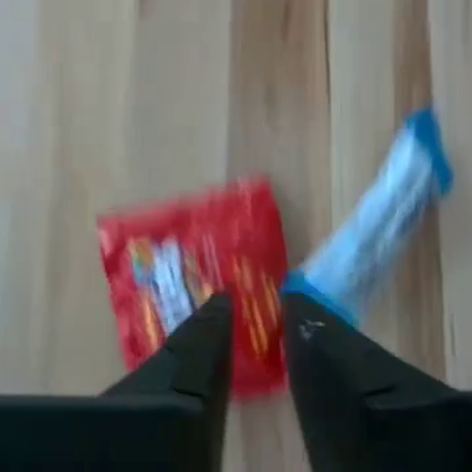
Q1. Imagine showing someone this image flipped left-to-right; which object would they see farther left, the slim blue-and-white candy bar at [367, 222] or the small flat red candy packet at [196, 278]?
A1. The slim blue-and-white candy bar.

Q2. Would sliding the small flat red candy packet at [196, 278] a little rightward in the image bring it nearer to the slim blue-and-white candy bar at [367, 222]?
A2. Yes.

